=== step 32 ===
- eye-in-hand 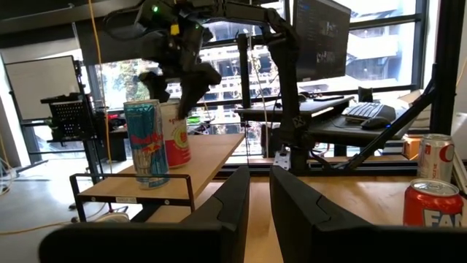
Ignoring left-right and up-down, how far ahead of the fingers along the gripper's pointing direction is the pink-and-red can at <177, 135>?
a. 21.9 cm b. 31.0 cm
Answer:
b. 31.0 cm
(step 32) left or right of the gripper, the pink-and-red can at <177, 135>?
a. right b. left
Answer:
b. left
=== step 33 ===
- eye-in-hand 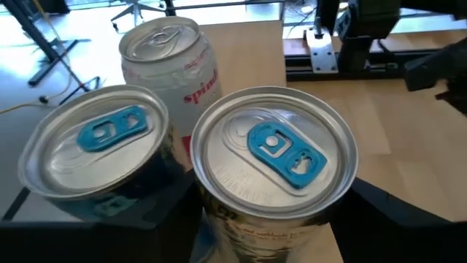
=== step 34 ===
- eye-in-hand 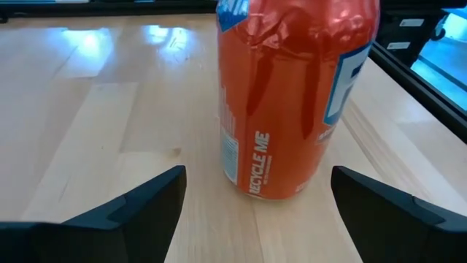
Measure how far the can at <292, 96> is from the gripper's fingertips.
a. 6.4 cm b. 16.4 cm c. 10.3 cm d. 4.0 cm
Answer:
d. 4.0 cm
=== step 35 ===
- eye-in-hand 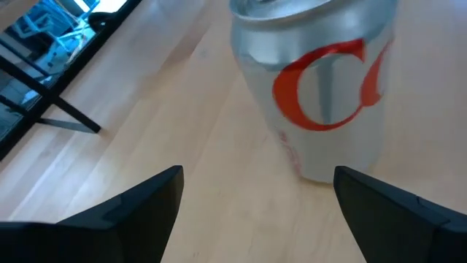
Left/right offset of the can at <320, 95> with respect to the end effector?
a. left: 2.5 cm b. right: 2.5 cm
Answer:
b. right: 2.5 cm
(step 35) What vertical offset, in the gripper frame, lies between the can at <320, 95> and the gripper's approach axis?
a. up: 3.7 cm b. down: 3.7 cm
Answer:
a. up: 3.7 cm
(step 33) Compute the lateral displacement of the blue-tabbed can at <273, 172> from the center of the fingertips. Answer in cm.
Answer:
Right: 0.3 cm.
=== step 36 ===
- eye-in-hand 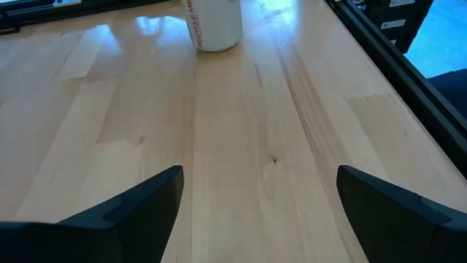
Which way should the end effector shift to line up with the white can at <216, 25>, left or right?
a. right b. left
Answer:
b. left
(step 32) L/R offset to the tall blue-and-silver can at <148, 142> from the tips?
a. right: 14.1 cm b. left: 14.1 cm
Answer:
b. left: 14.1 cm
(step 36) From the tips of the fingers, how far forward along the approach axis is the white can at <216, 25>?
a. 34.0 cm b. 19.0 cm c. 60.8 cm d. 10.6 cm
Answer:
b. 19.0 cm
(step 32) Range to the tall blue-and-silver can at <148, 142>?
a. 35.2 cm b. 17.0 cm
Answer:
a. 35.2 cm
